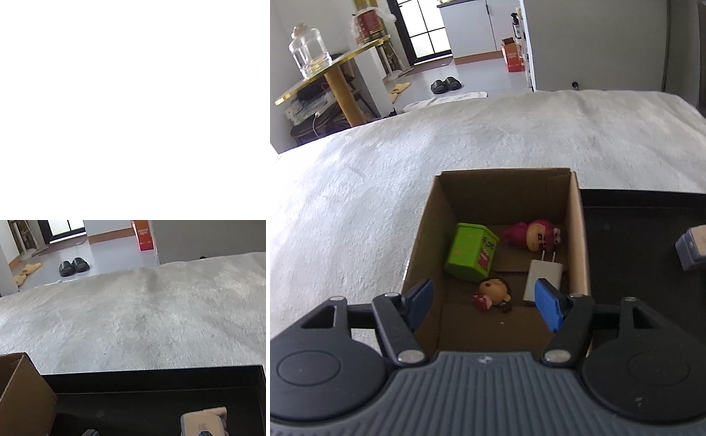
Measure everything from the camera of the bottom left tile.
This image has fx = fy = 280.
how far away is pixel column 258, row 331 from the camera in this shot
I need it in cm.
Close to 39.0 cm.
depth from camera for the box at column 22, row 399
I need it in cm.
I'd say 25.7 cm.
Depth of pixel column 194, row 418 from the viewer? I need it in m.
It's about 0.234 m away.
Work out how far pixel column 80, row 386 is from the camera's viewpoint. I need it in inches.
That's 13.6 in.
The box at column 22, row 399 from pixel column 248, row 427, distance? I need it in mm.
I get 236 mm.
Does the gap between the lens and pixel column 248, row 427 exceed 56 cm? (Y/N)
N
